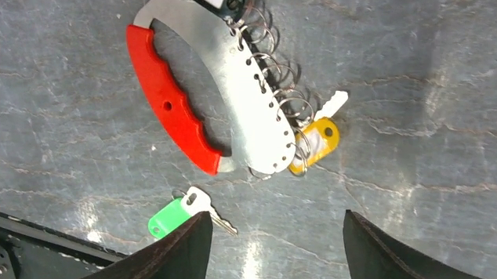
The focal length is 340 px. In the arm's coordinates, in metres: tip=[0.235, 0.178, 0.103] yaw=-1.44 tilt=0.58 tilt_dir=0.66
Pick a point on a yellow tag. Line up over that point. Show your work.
Yellow tag: at (321, 132)
Going straight down, the gripper lands at: (316, 160)
Error right in the image: about 0.001 m
Error up in the image: about 0.019 m
Image right, in the arm's axes = (cos(yaw), sin(yaw)) = (cos(-1.44), sin(-1.44)) = (0.130, -0.991)
Image up, in the arm's axes = (-sin(yaw), cos(yaw)) = (0.991, 0.130)
Move = error right * image right + error up * image up = 0.001 * (0.130, -0.991) + 0.019 * (0.991, 0.130) = (0.019, 0.001) m
Target = tip + move = (0.235, 0.178) + (0.019, 0.001) = (0.254, 0.179) m
Distance to move = sqrt(0.019^2 + 0.001^2) = 0.019 m
Already lined up (within 0.02 m)? 0.019 < 0.02, so yes
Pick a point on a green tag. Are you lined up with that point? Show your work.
Green tag: at (173, 215)
Going straight down, the gripper lands at: (316, 160)
Error right in the image: about -0.122 m
Error up in the image: about -0.064 m
Image right, in the arm's axes = (cos(yaw), sin(yaw)) = (cos(-1.44), sin(-1.44)) = (0.130, -0.991)
Image up, in the arm's axes = (-sin(yaw), cos(yaw)) = (0.991, 0.130)
Move = error right * image right + error up * image up = -0.122 * (0.130, -0.991) + (-0.064) * (0.991, 0.130) = (-0.079, 0.113) m
Target = tip + move = (0.235, 0.178) + (-0.079, 0.113) = (0.156, 0.291) m
Distance to move = sqrt((-0.079)^2 + 0.113^2) = 0.138 m
Lined up (within 0.02 m)? 0.138 >= 0.02, so no
